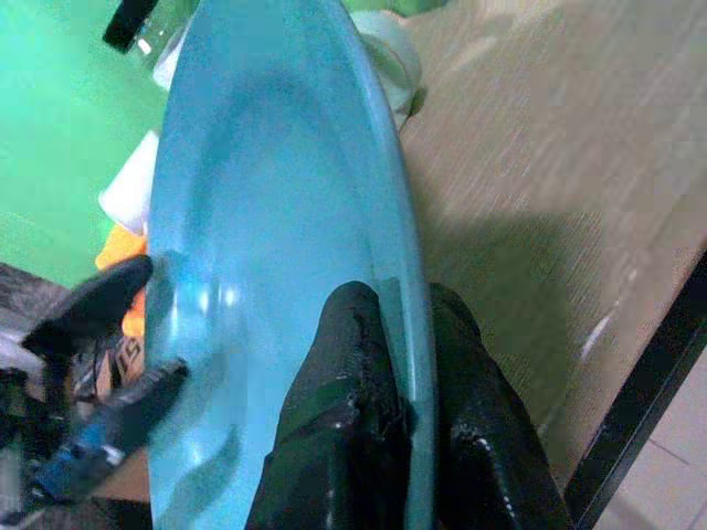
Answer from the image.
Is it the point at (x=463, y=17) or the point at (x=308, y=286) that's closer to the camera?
the point at (x=308, y=286)
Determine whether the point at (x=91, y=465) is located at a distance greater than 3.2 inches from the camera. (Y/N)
Y
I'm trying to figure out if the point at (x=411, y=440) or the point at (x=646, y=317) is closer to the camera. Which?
the point at (x=411, y=440)
